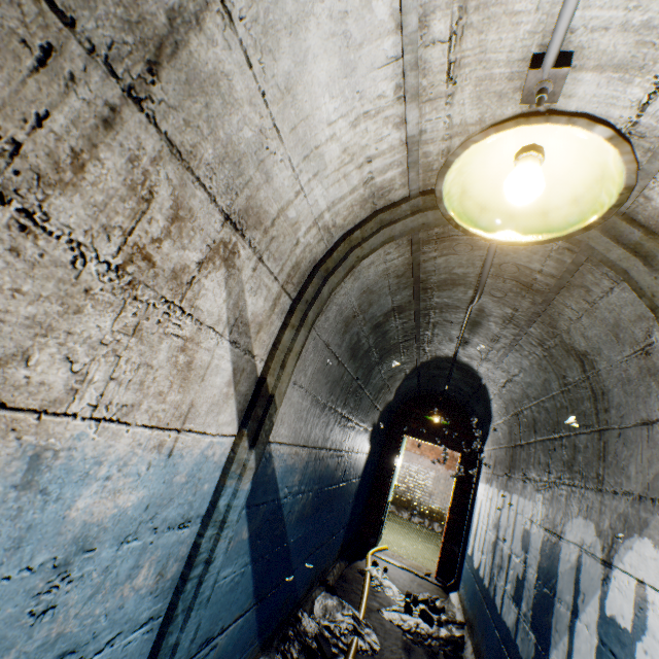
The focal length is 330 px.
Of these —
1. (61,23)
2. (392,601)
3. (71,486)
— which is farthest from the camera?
(392,601)

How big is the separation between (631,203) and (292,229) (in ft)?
4.38

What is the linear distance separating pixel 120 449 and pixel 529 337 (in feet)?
9.04

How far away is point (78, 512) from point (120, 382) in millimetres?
333

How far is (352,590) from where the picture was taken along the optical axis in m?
4.16

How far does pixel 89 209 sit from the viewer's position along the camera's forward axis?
69 cm

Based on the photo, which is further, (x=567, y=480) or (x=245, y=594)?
(x=567, y=480)

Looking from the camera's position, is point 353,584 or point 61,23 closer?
point 61,23

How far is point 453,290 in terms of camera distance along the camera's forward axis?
2598 millimetres

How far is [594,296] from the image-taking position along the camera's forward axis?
1.76 meters

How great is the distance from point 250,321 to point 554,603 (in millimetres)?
2528

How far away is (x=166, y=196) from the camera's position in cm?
84

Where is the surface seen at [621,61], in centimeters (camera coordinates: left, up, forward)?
(-89, 81, 100)

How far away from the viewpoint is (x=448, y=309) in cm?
292

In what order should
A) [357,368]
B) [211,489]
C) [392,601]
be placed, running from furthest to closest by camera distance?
[392,601] → [357,368] → [211,489]

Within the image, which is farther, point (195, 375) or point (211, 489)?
point (211, 489)

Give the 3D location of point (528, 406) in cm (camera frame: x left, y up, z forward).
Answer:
(-194, -75, 321)

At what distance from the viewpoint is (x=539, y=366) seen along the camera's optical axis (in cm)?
272

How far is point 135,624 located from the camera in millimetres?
1103

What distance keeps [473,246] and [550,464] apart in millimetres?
1891

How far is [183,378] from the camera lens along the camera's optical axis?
1059mm

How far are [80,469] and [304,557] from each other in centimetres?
271

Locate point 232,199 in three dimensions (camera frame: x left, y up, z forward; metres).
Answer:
(0.31, 0.41, 1.04)
